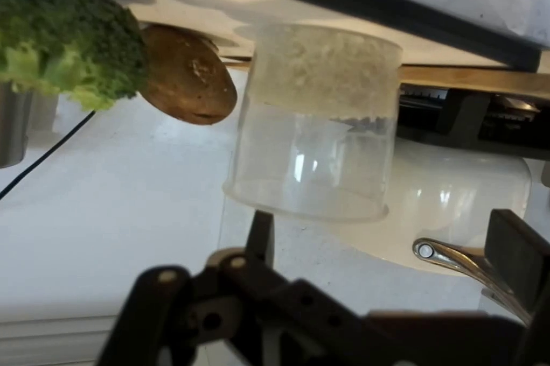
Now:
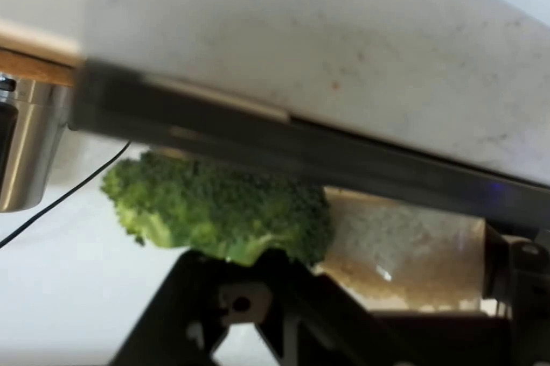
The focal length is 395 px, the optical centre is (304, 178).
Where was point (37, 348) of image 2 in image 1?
[42, 302]
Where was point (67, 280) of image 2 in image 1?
[62, 238]
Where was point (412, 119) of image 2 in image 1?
out of view
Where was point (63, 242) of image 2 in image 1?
[54, 201]
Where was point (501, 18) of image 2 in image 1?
out of view
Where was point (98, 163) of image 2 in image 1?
[78, 122]
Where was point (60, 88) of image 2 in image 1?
hidden
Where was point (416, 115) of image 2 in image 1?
out of view
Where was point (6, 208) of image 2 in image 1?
out of view
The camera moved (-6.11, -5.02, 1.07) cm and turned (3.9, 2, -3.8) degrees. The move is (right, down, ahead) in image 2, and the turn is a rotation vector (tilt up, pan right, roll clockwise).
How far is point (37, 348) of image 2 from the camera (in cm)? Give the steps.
Same point in image 1: (42, 302)
Lens distortion: small
Without the rotation = (42, 302) rotated by (-3.9, -2, 3.8) degrees = (6, 317)
Parallax in x = 6 - 37 = -31 px
Pixels from centre = 6 - 304 = -298 px
Depth = (focal length * move right - pixels from centre * move ahead) / parallax = (395 * (-6.11) - (-298) * 1.07) / (-31) = (-2413.45 - (-318.86)) / (-31) = -2094.59 / (-31) = 67.6 cm
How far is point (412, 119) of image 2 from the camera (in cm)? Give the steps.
Same point in image 1: out of view, so can't triangulate
Depth ≈ 8.6 cm
